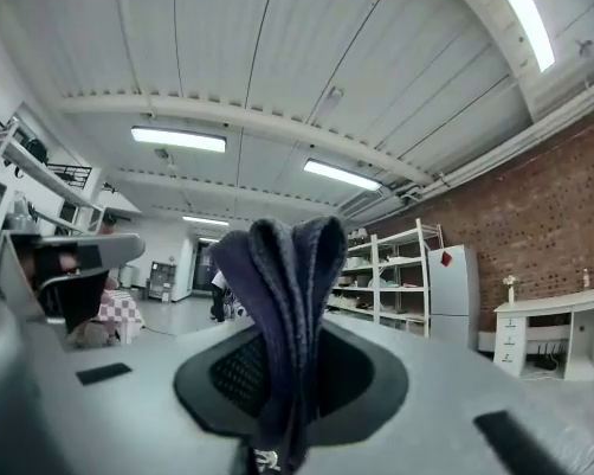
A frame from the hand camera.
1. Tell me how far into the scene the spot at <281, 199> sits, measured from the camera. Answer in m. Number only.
3.79
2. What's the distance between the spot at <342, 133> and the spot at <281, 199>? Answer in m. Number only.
2.07
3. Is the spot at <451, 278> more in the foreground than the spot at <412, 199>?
Yes
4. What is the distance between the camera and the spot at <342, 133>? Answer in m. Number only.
2.00
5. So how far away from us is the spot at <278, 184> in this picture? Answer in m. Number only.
3.33
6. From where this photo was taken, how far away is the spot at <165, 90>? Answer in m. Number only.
1.29
